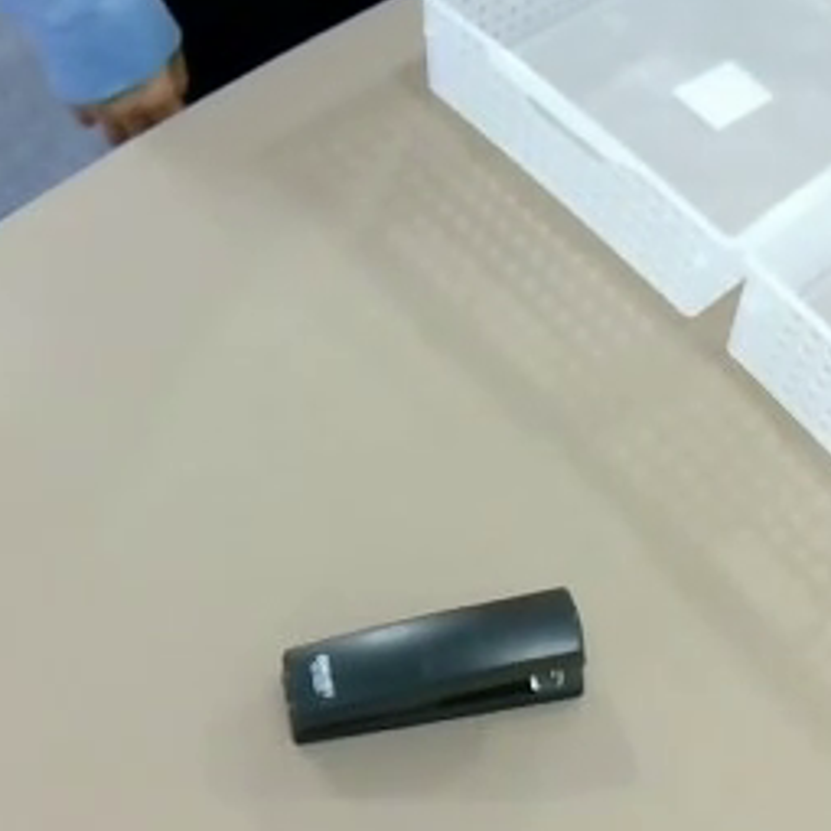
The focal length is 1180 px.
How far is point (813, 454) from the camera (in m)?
0.52
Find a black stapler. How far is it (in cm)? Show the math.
Position in the image: (435, 669)
Opposite edges: (283, 699), (581, 640)
Apparent size = sqrt((581 - 283)^2 + (699 - 640)^2) = 304 px
Actual size ≈ 11.3 cm
Depth = focal length * actual size / apparent size = 1180 * 11.3 / 304 = 43.9 cm
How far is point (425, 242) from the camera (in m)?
0.56
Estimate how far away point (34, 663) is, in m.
0.49
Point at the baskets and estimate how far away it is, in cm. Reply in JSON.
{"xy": [549, 145], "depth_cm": 53.7}
